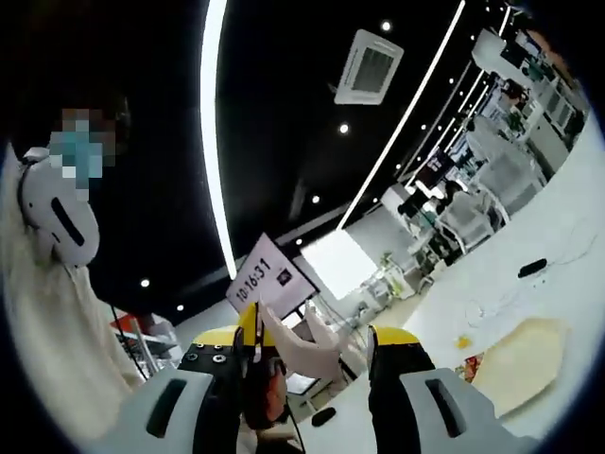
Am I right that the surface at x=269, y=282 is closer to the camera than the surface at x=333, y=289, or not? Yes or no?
Yes.
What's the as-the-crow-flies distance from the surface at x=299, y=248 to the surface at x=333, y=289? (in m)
1.54
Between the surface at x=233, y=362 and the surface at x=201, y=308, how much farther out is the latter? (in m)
4.12
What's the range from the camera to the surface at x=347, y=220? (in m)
6.14
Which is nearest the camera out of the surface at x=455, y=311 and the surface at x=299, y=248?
surface at x=455, y=311
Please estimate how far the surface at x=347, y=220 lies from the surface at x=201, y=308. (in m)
4.86
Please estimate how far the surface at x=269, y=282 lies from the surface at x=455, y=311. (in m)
0.83
